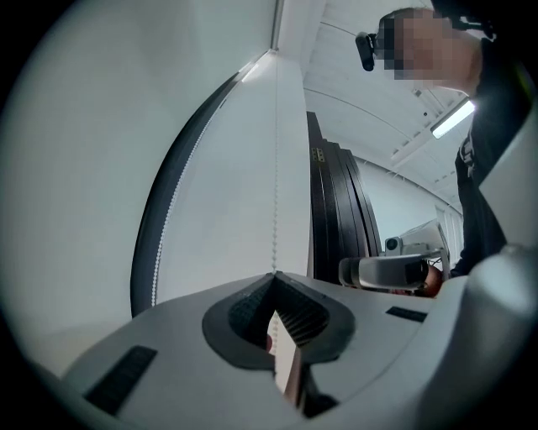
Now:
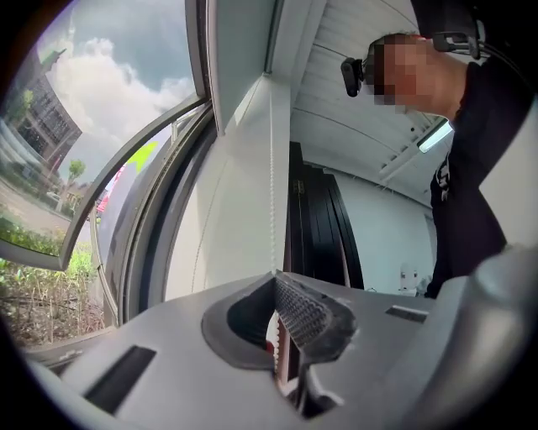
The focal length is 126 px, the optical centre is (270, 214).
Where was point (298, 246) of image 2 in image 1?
[321, 219]
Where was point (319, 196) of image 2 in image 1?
[337, 171]
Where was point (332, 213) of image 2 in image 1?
[351, 190]
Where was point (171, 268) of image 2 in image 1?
[167, 243]
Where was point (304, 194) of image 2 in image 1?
[325, 163]
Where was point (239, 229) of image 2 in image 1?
[254, 193]
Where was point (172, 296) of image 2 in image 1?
[169, 279]
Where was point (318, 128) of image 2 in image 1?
[328, 109]
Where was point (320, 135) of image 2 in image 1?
[330, 117]
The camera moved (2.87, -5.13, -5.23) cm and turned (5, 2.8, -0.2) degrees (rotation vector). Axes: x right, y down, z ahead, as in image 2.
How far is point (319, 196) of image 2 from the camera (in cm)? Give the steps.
In image 1: (337, 171)
Lens distortion: too large to triangulate
Depth ≈ 53.6 cm
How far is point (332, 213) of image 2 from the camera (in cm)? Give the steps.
In image 1: (351, 190)
Lens distortion: too large to triangulate
Depth ≈ 51.5 cm
